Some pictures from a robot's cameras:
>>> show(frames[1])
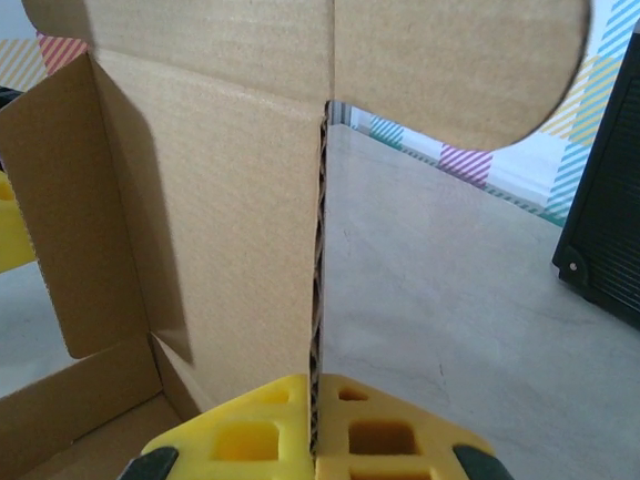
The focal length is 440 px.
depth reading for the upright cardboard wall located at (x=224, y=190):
4.1in
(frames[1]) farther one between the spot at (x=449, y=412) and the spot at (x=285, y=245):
the spot at (x=449, y=412)
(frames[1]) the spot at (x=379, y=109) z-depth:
2.4in
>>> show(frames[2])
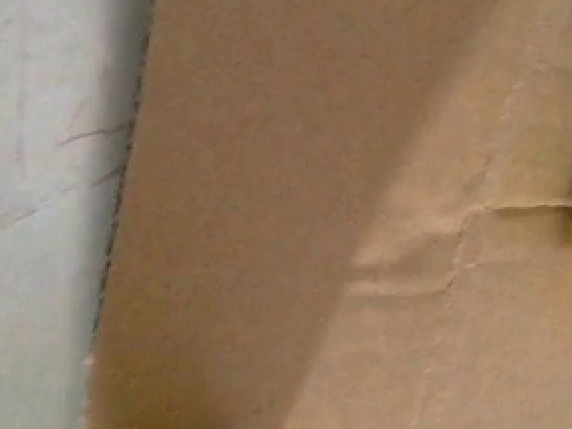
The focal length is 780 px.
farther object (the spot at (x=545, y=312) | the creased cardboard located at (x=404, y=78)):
the spot at (x=545, y=312)
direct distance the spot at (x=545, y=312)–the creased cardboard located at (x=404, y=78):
2.2in
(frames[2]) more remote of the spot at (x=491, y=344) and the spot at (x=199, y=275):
the spot at (x=491, y=344)
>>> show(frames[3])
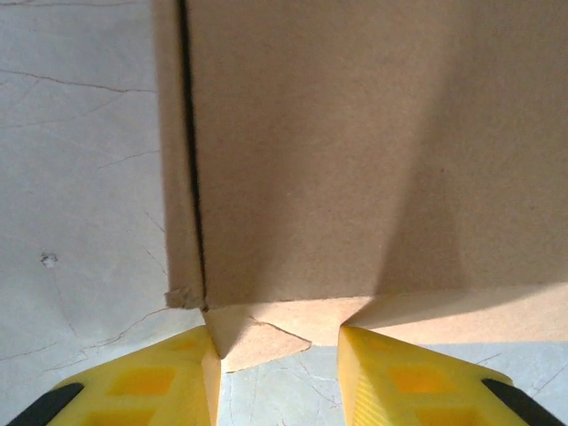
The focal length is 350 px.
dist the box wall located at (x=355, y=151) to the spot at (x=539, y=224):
1.8in
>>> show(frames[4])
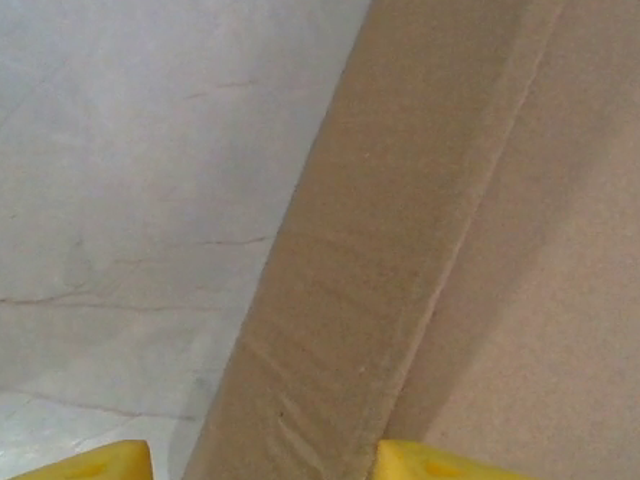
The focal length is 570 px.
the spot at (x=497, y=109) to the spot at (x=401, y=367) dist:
1.6in
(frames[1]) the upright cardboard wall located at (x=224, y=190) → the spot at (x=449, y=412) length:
8.9in
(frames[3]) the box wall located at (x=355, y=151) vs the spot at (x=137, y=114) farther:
the spot at (x=137, y=114)
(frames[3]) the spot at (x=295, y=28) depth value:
2.9in
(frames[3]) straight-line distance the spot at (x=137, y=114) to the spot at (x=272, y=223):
2.5in
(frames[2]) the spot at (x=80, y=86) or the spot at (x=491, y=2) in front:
the spot at (x=80, y=86)
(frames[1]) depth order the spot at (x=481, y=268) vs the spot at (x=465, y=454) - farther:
the spot at (x=481, y=268)
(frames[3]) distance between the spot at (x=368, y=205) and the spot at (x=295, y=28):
1.6in
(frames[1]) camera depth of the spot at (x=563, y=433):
10.2in
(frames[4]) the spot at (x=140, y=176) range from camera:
4.5in
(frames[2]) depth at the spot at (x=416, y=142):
3.9in
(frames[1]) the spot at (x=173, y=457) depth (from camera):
2.4in
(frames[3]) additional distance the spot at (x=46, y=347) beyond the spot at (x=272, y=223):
1.4in
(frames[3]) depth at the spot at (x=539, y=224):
3.1in
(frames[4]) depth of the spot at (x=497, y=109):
3.4in
